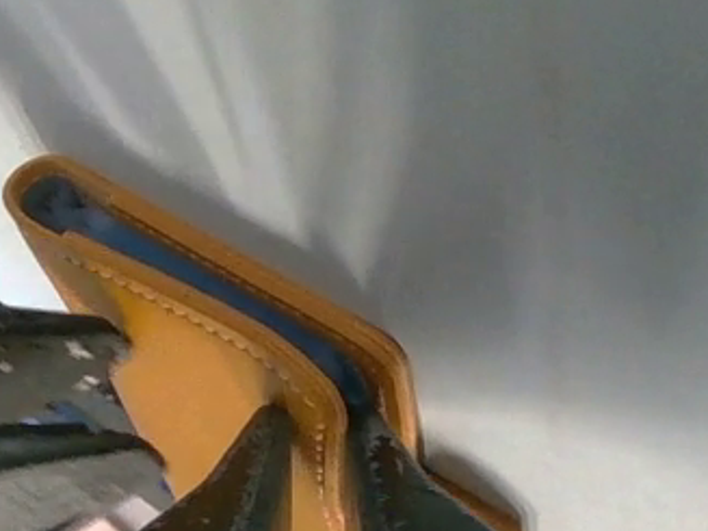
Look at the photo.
I'm trying to tell which is farther from the camera, the point at <602, 63> or the point at <341, 352>. Reply in plain English.
The farther one is the point at <341, 352>.
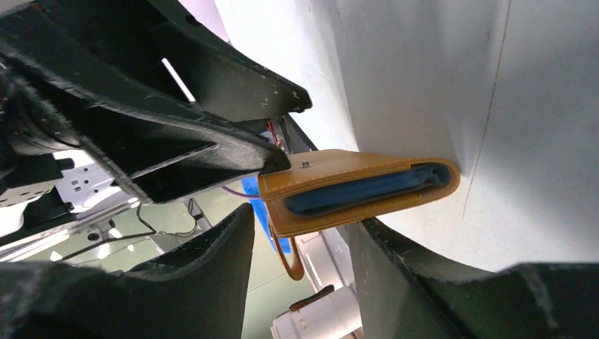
I'm trying to tell which is farther from the camera, the point at <228, 64> or the point at <473, 84>. Reply in plain English.
The farther one is the point at <228, 64>.
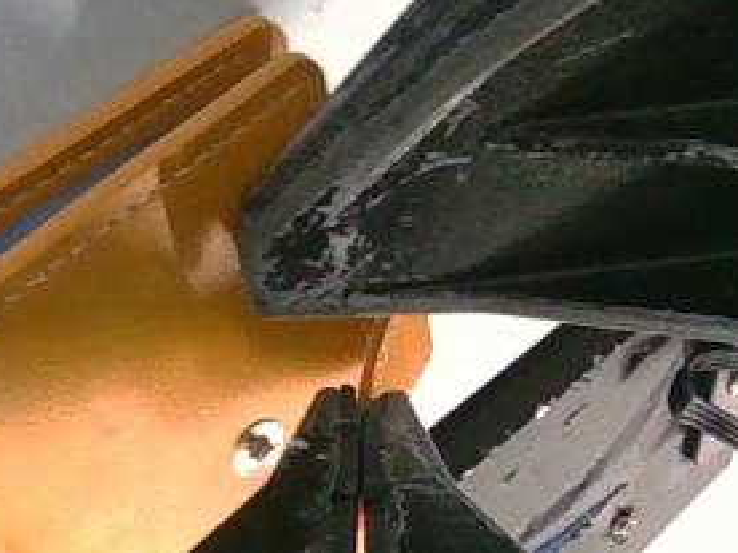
I'm trying to tell which is farther from the camera, the point at <573, 530> or the point at <359, 84>. Reply in plain English.
The farther one is the point at <573, 530>.
